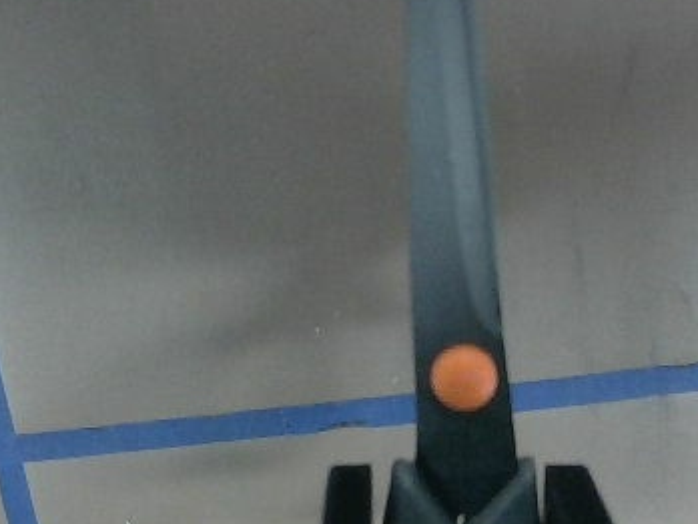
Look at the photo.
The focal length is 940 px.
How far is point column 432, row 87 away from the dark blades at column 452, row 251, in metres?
0.024 metres

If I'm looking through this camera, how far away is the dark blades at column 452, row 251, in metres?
0.140 metres

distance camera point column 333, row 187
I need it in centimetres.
28.1 centimetres

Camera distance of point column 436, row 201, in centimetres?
14.0 centimetres

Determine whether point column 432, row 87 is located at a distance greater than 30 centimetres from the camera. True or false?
false

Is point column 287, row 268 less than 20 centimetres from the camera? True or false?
false

